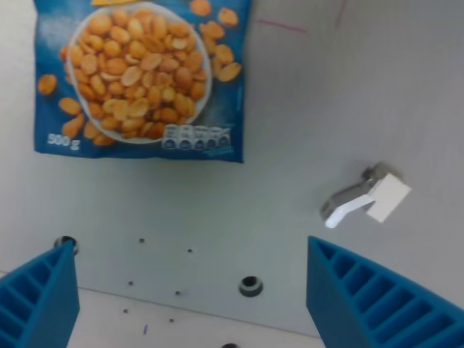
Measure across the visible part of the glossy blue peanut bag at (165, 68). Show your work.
Physical size ≈ 12.7 cm
Edges: (37, 68), (242, 68)
Apparent size = 242 − 37 = 205 px
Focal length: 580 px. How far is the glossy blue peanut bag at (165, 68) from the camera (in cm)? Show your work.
Depth = focal length × physical size / apparent size = 580 × 12.7 / 205 = 35.9 cm
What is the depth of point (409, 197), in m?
0.417
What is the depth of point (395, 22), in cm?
37.2
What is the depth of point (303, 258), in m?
0.434
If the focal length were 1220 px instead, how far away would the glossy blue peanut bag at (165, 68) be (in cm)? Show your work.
Depth = focal length × physical size / apparent size = 1220 × 12.7 / 205 = 75.6 cm
